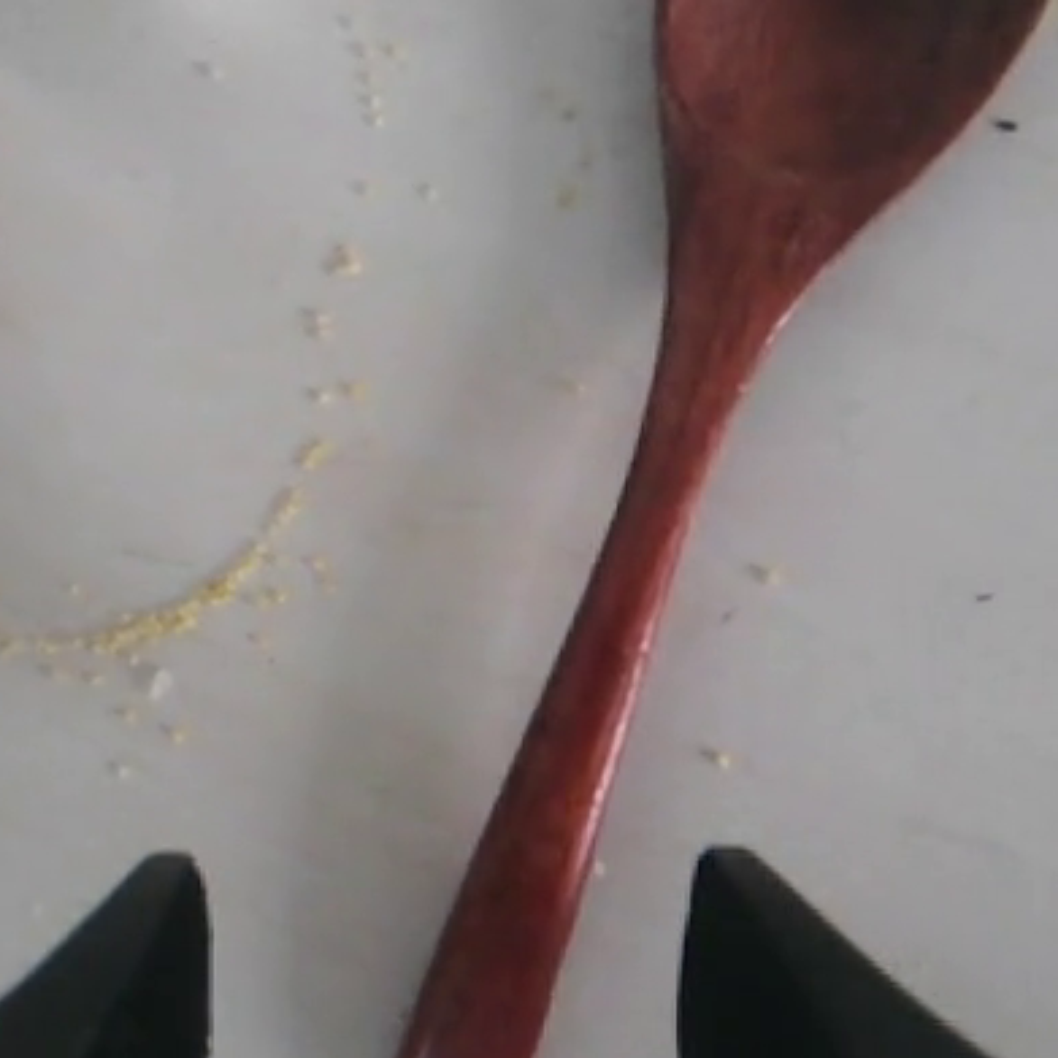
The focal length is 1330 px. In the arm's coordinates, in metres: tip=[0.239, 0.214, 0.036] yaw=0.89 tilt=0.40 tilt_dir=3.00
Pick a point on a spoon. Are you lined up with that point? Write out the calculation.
Spoon: pixel (810, 109)
Where the gripper would land: (508, 860)
Error right in the picture ≈ 0.032 m
Error up in the picture ≈ 0.086 m
Picture right, in the arm's axes = (cos(yaw), sin(yaw)) = (cos(0.89), sin(0.89)) = (0.629, 0.777)
Picture up, in the arm's axes = (-sin(yaw), cos(yaw)) = (-0.777, 0.629)
Move = error right * picture right + error up * picture up = 0.032 * (0.629, 0.777) + 0.086 * (-0.777, 0.629) = (-0.047, 0.079) m
Target = tip + move = (0.239, 0.214) + (-0.047, 0.079) = (0.192, 0.293) m
Distance to move = sqrt((-0.047)^2 + 0.079^2) = 0.092 m
Lined up (within 0.02 m)? 0.092 >= 0.02, so no
